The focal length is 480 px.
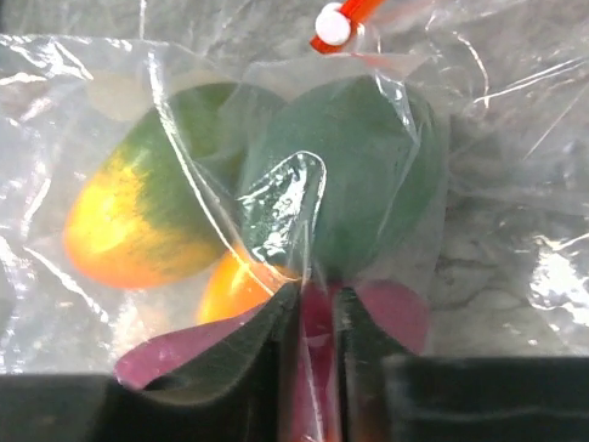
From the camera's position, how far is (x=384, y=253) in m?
0.159

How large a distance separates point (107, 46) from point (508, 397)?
0.391 meters

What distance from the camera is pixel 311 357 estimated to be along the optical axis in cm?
14.6

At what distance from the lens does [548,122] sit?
0.175 m

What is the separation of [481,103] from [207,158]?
11.3 cm

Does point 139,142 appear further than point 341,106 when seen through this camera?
Yes

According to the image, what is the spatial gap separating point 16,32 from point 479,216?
0.466 metres

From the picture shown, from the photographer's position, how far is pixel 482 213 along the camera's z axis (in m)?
0.190

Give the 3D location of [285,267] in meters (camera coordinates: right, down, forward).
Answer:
(-0.003, 0.015, 0.157)

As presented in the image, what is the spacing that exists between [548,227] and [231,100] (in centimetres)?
13.3

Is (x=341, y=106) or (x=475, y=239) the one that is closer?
(x=341, y=106)

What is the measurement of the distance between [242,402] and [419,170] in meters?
0.118

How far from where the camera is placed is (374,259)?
0.516 ft

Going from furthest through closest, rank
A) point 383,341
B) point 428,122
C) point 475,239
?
point 475,239 > point 428,122 > point 383,341

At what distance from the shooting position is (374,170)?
0.503ft

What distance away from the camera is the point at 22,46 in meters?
0.444

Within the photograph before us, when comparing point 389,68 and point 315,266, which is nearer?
point 315,266

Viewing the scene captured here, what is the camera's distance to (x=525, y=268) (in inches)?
7.04

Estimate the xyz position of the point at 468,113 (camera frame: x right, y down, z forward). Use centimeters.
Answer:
(7.3, -4.5, 19.5)

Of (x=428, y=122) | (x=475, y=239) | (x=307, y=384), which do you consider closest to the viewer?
(x=307, y=384)

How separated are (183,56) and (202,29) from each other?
0.021 metres

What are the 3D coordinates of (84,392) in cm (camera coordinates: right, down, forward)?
(-1.5, 1.2, 3.4)

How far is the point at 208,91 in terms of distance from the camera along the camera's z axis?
0.196 metres
